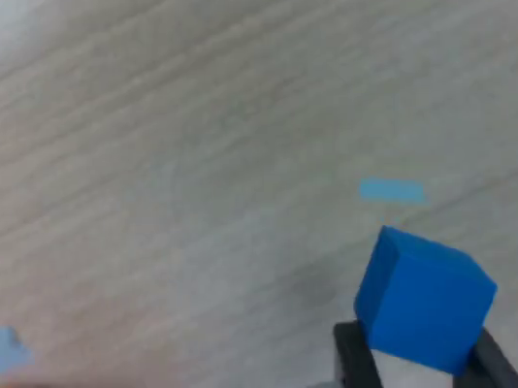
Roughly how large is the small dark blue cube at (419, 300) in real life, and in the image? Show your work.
Actual span ~ 3.1 cm
Endpoints: (363, 280), (482, 323)
Span in pixels = sqrt((482 - 363)**2 + (323 - 280)**2) = 127 px
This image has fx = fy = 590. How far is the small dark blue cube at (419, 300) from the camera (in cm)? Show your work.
Distance = focal length * actual span / span in pixels = 590 * 3.1 / 127 = 14.4 cm
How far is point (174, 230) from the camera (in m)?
0.208
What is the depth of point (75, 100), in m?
0.195
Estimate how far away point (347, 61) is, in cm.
19.8
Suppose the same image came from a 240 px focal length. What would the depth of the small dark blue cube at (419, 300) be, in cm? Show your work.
Distance = focal length * actual span / span in pixels = 240 * 3.1 / 127 = 5.9 cm
